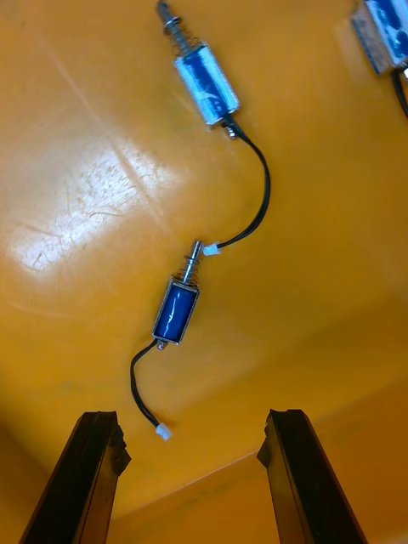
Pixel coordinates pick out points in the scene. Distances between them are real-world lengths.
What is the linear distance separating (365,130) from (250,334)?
115 millimetres

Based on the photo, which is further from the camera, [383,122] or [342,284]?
[342,284]

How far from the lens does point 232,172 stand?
0.518 feet

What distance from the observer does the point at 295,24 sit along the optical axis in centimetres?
14.1

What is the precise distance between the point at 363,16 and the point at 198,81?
71mm

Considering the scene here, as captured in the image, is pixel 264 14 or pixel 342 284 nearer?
pixel 264 14

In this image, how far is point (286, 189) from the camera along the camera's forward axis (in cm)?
16.0

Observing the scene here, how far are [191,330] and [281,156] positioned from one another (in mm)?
99

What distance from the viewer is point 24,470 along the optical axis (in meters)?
0.197

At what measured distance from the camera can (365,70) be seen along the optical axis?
146mm

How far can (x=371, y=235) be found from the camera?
167mm

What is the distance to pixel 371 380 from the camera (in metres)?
0.190

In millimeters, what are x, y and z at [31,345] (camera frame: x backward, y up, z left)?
(-182, -45, 91)

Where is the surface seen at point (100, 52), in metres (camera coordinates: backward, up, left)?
(-0.144, 0.092, 0.041)

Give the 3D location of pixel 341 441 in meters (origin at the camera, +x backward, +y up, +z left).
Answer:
(-0.182, -0.098, -0.080)

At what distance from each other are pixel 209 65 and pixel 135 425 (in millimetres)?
192

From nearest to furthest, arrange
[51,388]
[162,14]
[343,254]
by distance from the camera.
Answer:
1. [162,14]
2. [343,254]
3. [51,388]

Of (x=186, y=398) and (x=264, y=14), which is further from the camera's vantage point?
(x=186, y=398)

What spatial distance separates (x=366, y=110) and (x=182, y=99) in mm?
84

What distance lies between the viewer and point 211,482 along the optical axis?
0.670ft

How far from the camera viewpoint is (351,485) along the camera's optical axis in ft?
0.529

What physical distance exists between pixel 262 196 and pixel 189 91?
2.29 inches

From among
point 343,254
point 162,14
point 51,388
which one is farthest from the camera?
point 51,388
